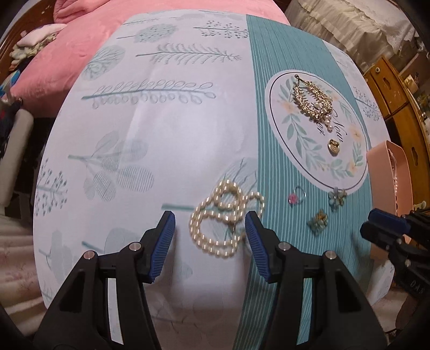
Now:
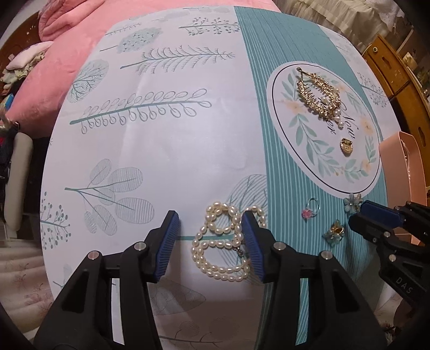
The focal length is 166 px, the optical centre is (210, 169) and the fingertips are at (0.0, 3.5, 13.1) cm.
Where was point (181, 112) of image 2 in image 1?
[188, 99]
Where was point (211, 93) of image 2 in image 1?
[217, 86]
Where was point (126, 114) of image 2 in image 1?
[138, 95]
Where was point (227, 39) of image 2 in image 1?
[235, 43]
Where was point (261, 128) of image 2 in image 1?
[256, 120]
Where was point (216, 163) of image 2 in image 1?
[215, 144]
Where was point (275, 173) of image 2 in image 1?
[265, 160]
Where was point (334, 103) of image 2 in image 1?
[326, 109]
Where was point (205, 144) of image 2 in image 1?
[207, 128]
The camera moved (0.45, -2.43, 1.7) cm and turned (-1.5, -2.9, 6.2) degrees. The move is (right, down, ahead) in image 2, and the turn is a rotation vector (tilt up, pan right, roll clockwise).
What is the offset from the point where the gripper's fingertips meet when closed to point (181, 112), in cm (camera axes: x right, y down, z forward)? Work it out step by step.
In image 1: (188, 99)
Lens distortion: too large to triangulate
Depth by eye ≈ 15.8 cm
Right of the camera ≈ -3.0 cm
Down from the camera ≈ -5.8 cm
From the fingertips = (right, down, depth) - fingertips = (-3.0, -5.8, 15.8) - (0.0, 3.5, 13.1) = (-3.0, -9.3, 2.7) cm
Between the fingers? no
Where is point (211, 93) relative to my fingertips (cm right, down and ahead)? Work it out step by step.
In image 1: (217, 86)
Lens distortion: too large to triangulate
Depth by eye ≈ 16.4 cm
Right of the camera ≈ 0.1 cm
Down from the camera ≈ -8.2 cm
From the fingertips = (right, down, depth) - fingertips = (0.1, -8.2, 16.4) - (0.0, 3.5, 13.1) = (0.1, -11.7, 3.3) cm
Between the fingers? no
